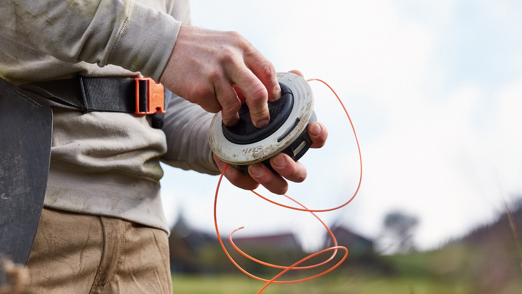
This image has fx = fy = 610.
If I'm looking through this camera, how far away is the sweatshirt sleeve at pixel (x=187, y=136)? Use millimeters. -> 881 mm
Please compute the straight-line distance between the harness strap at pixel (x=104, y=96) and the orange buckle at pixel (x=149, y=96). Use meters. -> 0.071 m
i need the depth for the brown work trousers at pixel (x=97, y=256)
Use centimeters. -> 71.8 cm
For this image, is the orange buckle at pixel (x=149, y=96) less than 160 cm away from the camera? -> Yes
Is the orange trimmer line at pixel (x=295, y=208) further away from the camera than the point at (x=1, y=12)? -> Yes
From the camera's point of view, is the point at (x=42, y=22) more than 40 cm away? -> Yes
